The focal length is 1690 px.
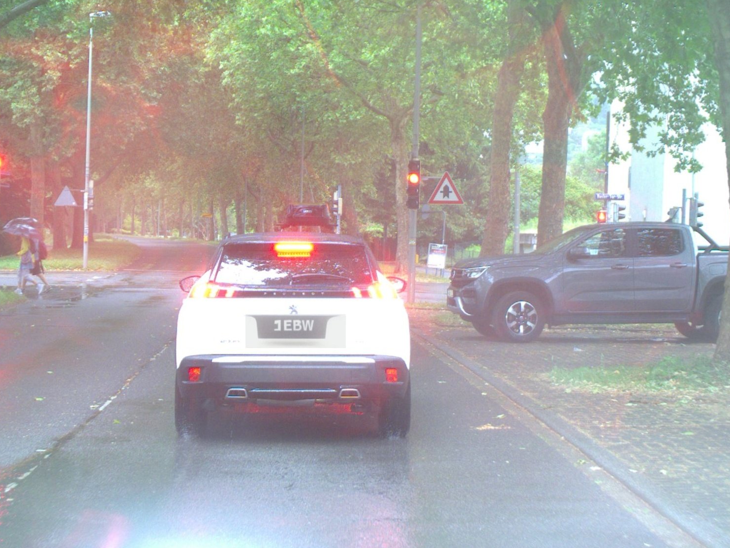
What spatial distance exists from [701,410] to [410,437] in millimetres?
3903

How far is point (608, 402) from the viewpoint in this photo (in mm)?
15545

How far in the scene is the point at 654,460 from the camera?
11.7 meters

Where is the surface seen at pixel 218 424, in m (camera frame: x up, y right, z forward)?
(-1.06, -1.04, 11.96)

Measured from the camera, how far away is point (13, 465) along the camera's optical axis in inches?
436

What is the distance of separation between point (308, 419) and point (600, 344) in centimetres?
1388

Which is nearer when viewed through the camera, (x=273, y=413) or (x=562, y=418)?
(x=273, y=413)

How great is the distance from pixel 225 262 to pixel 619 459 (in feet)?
10.2

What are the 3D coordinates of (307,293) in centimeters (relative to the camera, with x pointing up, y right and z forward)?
(-14, -41, 1197)

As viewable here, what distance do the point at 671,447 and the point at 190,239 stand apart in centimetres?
384

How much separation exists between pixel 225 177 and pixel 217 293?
0.84m

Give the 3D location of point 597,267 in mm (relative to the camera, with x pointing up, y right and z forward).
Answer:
(103, 3438, 24953)

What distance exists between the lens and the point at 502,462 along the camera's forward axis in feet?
38.6

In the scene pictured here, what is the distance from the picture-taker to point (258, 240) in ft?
40.6

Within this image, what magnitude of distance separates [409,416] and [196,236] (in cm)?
200

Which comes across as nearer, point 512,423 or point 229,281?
point 229,281

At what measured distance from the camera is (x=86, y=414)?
14183mm

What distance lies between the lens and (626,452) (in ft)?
39.7

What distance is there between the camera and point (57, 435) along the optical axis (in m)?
12.1

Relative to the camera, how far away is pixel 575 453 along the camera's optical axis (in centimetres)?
1216

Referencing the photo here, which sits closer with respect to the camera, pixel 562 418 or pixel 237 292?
pixel 237 292
